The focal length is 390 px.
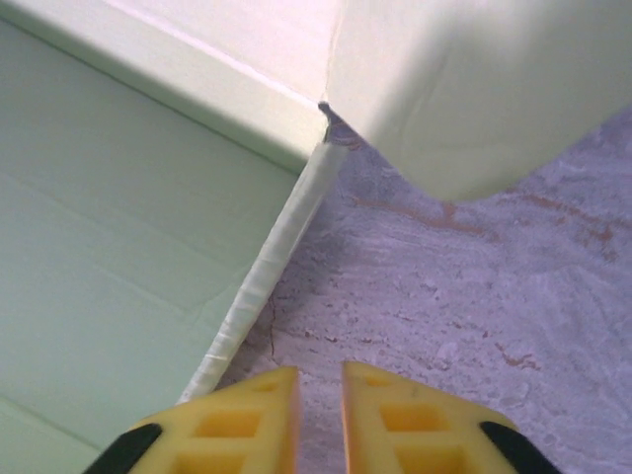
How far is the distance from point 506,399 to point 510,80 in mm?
100

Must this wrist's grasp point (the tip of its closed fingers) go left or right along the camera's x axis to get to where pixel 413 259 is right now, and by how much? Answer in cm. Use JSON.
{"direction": "right", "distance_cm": 2.9}

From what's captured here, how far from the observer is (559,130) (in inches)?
4.71

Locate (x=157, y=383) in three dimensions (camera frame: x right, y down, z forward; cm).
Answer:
(-4.9, 4.5, 11.8)

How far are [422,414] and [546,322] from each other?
73mm

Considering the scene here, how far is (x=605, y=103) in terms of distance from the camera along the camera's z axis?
12.1 cm

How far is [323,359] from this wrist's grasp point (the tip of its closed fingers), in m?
0.027

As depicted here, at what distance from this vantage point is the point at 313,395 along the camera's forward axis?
11.9 cm

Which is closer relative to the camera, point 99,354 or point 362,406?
point 362,406

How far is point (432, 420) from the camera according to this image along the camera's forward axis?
7.1 centimetres

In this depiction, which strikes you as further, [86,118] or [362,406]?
[86,118]

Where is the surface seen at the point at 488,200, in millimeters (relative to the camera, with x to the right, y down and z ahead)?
(54, -12, 122)

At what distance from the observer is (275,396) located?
0.244ft

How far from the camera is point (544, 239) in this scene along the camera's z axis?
12.2 centimetres

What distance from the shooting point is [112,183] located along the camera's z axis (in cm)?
12.0

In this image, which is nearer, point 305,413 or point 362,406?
point 362,406

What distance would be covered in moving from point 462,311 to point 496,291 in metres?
0.012

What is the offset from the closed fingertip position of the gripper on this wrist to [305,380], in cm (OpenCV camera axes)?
(-0.5, 0.9, 2.6)

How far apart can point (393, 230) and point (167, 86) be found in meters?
0.085

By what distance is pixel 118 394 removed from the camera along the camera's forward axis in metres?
0.118

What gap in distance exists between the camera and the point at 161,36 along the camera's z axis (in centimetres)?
12.1

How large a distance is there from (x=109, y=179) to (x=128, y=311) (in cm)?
4.2

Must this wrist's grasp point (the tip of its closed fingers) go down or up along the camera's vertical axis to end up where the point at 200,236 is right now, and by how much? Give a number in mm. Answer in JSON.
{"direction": "up", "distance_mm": 36}

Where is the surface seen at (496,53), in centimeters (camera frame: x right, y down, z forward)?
(5.5, -5.7, 11.8)
